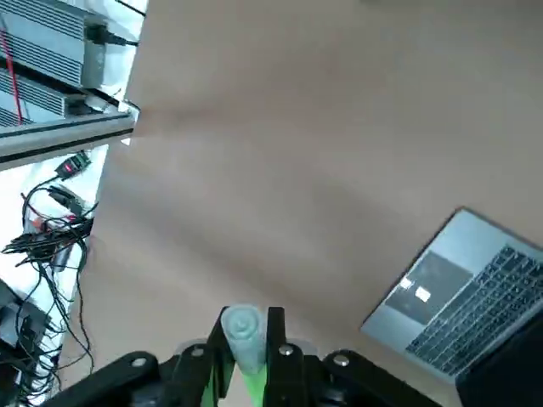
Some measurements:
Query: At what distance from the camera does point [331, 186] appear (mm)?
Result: 570
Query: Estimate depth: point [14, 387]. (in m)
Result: 1.01
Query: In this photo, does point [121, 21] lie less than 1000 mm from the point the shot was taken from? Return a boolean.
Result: True
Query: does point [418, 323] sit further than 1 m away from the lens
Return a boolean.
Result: False
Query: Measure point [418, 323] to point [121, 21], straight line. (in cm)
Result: 77
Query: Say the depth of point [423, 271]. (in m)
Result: 0.58
